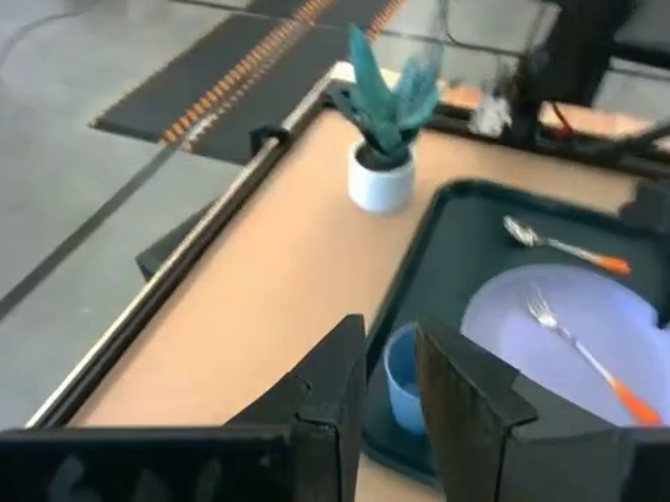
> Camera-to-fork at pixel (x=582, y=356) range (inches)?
21.1 inches.
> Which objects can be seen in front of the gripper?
There is a potted plant, a dark tray, a plate, a cup, a fork and a spoon.
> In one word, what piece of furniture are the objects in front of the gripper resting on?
Table
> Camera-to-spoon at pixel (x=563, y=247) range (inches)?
26.2 inches.
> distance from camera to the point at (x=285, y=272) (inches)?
25.0 inches.
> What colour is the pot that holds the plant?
The plant's pot is white.
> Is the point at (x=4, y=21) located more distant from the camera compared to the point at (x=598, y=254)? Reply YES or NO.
YES.
